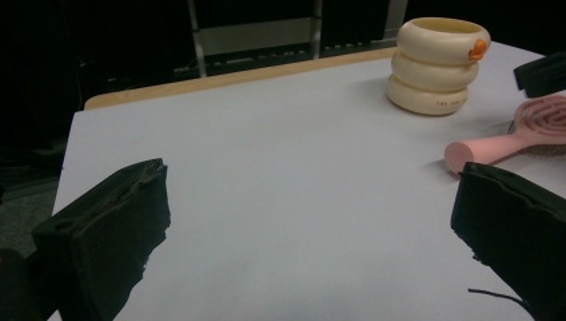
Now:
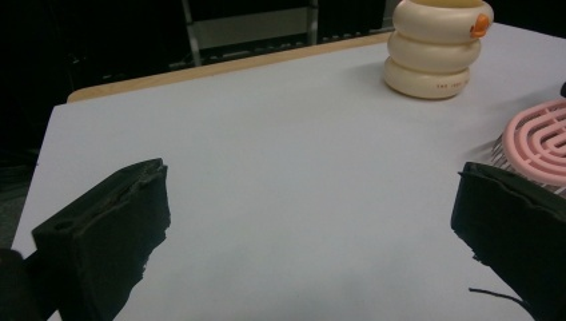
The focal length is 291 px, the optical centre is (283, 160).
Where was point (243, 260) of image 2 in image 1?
[259, 262]
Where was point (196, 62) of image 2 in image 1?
[201, 68]
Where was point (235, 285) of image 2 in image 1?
[253, 284]
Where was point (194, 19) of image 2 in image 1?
[200, 26]
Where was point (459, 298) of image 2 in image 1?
[458, 299]
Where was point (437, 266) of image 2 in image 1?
[435, 272]
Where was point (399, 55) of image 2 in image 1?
[402, 73]
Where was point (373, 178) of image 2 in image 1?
[377, 189]
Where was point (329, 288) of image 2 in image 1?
[337, 288]
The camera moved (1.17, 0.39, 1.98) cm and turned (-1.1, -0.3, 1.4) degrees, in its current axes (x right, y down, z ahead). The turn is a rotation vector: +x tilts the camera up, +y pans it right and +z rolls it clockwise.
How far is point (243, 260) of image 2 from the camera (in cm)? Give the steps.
Same point in image 1: (259, 262)
Lens distortion: small
Corrected for the turn = (259, 262) rotated by (1.1, 0.3, -1.4) degrees = (263, 256)
Parallax in x = 263 - 243 = 20 px
Pixels from centre = 263 - 283 = -20 px
Depth = (focal length * move right - pixels from centre * move ahead) / parallax = (291 * 1.17 - (-20) * 1.98) / 20 = (340.47 - (-39.6)) / 20 = 380.07 / 20 = 19.0 cm
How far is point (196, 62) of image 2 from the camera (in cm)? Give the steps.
Same point in image 1: (201, 68)
Lens distortion: small
Corrected for the turn = (201, 68) rotated by (1.1, 0.3, -1.4) degrees = (200, 64)
Parallax in x = 200 - 196 = 4 px, too small to triangulate
Estimated depth: about 165.7 cm
